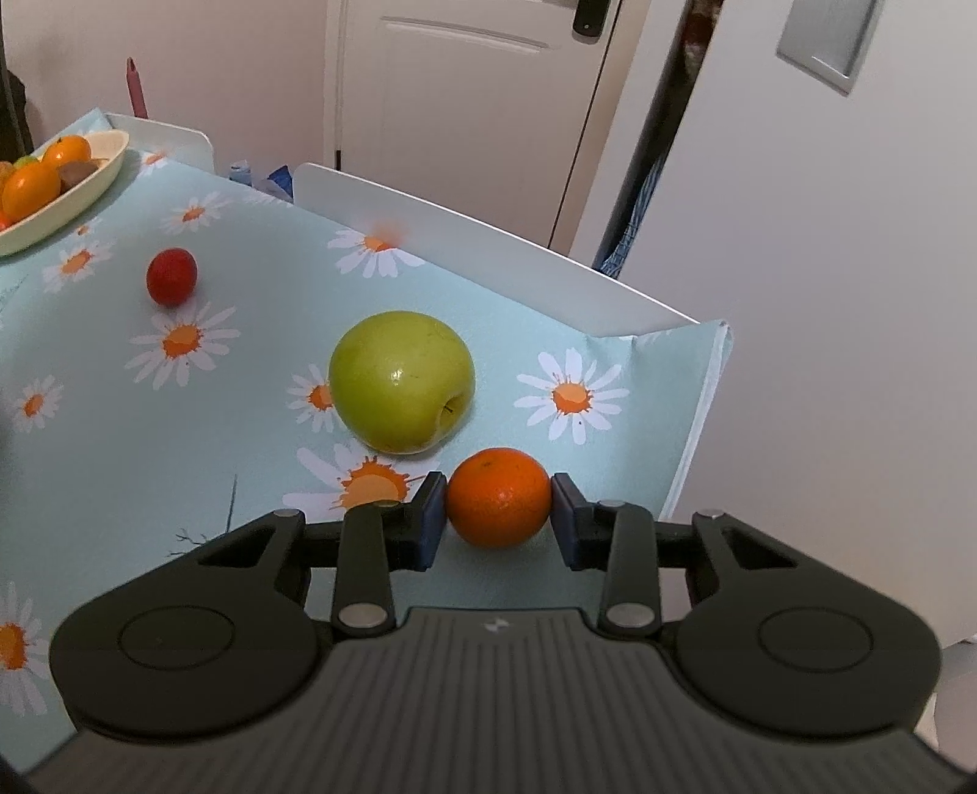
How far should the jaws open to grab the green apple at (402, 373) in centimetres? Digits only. 5.4
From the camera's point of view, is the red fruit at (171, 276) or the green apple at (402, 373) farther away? red fruit
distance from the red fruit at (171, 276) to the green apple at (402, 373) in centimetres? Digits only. 16.0
